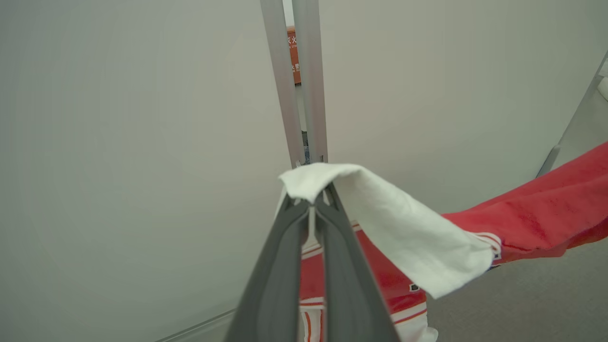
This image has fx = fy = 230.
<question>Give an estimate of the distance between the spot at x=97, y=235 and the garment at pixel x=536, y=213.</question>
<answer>Approx. 64.0 cm.</answer>
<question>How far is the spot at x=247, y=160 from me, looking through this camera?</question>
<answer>Approx. 43.6 cm.</answer>
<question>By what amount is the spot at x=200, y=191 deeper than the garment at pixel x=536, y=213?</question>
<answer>Approx. 25.7 cm.</answer>
